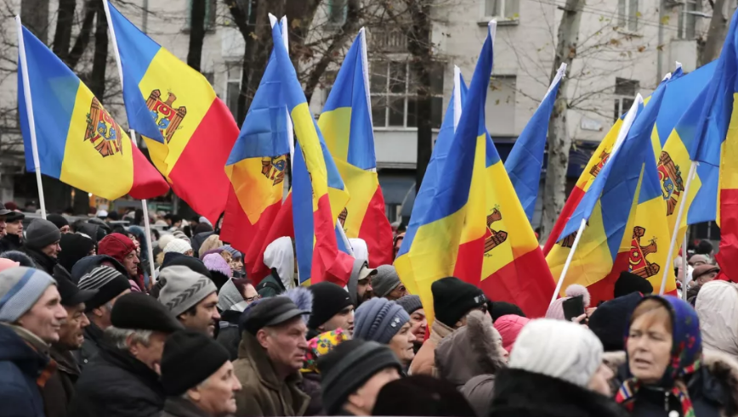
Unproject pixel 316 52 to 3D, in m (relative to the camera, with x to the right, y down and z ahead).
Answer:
(-0.84, -2.50, 20.76)

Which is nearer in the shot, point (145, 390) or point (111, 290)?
point (145, 390)

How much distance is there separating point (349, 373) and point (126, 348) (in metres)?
1.14

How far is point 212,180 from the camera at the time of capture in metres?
10.9

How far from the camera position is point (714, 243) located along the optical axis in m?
30.9

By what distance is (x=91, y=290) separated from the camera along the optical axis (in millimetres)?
6194

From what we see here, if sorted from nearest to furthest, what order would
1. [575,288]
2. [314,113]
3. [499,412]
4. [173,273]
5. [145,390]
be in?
1. [499,412]
2. [145,390]
3. [173,273]
4. [575,288]
5. [314,113]

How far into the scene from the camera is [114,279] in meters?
6.47

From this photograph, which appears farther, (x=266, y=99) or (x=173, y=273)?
(x=266, y=99)

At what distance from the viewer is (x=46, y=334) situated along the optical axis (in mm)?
5050

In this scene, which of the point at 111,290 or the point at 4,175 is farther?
the point at 4,175

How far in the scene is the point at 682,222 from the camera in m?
9.98

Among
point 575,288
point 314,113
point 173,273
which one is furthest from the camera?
point 314,113

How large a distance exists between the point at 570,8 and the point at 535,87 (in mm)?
14646

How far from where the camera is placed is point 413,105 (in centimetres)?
3681

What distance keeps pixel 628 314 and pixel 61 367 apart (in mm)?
2432

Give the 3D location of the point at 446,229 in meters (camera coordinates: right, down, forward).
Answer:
(0.52, 0.14, 8.69)

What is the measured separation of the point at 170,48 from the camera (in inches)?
1554

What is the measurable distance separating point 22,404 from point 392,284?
4.91 metres

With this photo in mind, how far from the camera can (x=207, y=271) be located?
8818 millimetres

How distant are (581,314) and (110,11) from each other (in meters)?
5.41

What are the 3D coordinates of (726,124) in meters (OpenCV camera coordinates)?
(2.66, -0.63, 9.64)

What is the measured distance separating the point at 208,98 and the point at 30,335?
6096mm
